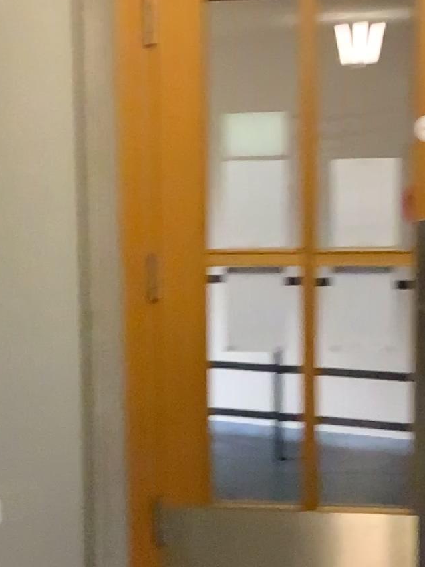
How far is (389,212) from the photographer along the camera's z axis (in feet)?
11.7

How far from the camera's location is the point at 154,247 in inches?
144

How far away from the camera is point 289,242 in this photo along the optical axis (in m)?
3.65

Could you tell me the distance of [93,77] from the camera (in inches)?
138

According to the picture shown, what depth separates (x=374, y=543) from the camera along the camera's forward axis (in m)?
3.72

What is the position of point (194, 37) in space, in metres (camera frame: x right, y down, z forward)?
(-0.06, -0.83, 3.56)

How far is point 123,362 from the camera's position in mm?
3711

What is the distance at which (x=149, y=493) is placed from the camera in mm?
3763

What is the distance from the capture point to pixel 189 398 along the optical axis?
3.70 metres

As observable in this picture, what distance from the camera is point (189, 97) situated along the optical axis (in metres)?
3.58

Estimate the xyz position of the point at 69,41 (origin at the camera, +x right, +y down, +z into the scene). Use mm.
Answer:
(-466, -783, 3432)

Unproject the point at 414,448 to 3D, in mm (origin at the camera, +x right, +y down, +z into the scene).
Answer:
(689, 561, 3681)
